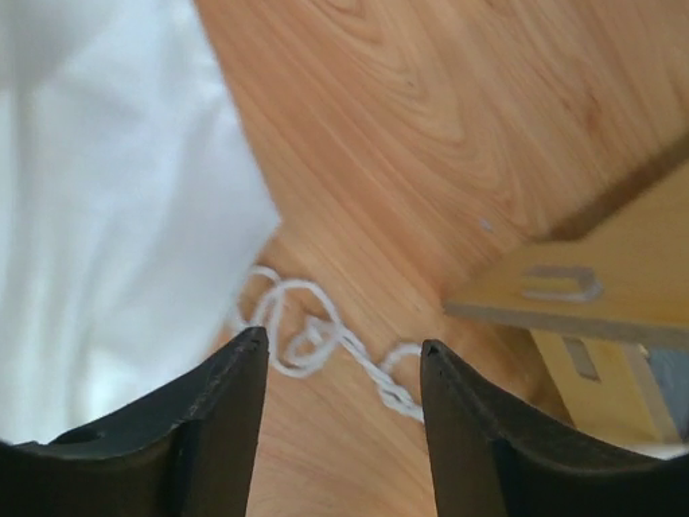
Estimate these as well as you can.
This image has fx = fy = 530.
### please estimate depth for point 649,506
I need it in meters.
0.042

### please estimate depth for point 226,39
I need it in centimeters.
24.5

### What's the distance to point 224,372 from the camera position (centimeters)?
10.8

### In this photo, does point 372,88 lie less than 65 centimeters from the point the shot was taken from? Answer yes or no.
yes

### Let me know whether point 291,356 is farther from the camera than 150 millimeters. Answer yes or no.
yes

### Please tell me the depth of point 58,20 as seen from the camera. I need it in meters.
0.216

